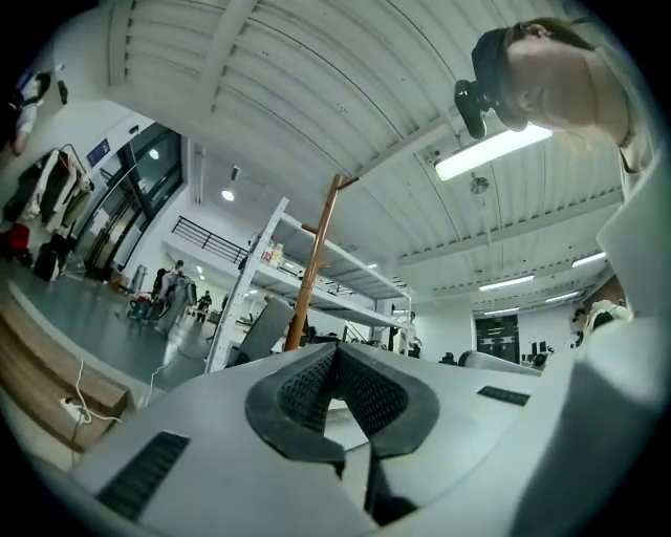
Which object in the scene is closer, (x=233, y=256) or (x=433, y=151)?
(x=433, y=151)

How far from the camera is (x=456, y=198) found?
1.642 metres

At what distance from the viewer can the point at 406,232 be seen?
243.8 cm

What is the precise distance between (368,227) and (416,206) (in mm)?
827

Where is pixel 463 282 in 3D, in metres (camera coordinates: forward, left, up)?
(3.453, -3.347, -0.383)

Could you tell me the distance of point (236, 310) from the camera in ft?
2.482

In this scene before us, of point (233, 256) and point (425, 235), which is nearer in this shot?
point (425, 235)

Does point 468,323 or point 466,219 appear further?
point 468,323

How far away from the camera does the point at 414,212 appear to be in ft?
6.697

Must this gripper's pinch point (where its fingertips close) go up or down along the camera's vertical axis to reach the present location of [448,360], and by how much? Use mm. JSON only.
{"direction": "down", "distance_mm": 2337}

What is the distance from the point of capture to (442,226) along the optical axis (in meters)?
2.111

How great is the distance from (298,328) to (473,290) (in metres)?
4.779

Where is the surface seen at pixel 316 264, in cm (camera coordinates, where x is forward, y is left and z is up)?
(42.0, 5.1, 0.8)

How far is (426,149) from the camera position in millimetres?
1260

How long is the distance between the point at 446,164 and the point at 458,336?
5.003 meters

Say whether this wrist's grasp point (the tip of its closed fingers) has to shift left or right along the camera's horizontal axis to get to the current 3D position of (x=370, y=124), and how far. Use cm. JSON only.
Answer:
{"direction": "right", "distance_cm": 32.7}

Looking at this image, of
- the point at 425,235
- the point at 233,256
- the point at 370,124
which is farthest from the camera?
the point at 233,256

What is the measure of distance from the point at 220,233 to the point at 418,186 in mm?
6751

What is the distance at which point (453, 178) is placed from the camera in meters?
1.435

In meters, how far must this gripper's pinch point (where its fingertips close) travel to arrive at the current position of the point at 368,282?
1.795

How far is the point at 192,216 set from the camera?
475.9cm

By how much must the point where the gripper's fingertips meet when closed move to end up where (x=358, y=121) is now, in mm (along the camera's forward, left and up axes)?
(1060, -207, 1443)

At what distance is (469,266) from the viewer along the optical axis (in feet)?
9.223

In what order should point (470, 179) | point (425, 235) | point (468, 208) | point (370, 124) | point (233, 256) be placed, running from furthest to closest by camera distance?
point (233, 256) > point (425, 235) > point (468, 208) > point (470, 179) > point (370, 124)

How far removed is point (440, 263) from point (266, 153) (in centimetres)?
358.7

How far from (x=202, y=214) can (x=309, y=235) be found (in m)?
6.620

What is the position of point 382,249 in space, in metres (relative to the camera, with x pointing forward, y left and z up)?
(2.904, -0.884, 0.357)
